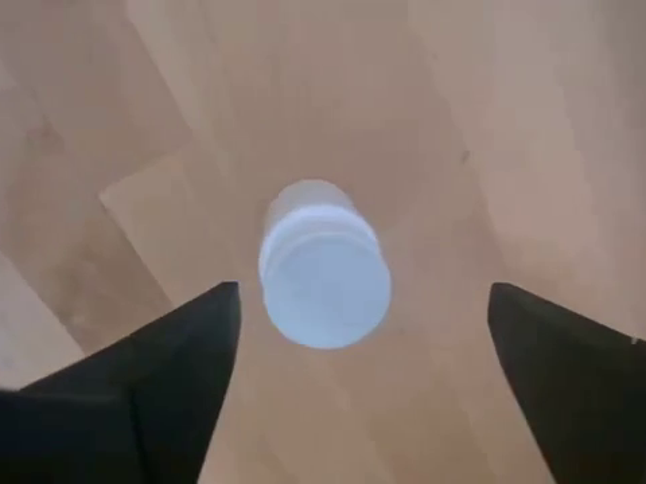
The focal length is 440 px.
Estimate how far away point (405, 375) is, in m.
0.213
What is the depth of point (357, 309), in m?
0.123
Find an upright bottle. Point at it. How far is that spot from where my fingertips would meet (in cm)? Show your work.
Where the fingertips would meet: pixel (363, 316), depth ≈ 10.9 cm
Upright bottle: pixel (325, 274), depth ≈ 12.0 cm
Ahead = object depth - fingertip depth = 12.0 - 10.9 = 1.1 cm
Right of the fingertips ≈ -1.0 cm
Down from the fingertips ≈ -0.9 cm
Distance = sqrt(ahead^2 + right^2 + down^2) = sqrt(1.1^2 + (-1.0)^2 + (-0.9)^2) = 1.7 cm
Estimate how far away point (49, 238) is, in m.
0.181
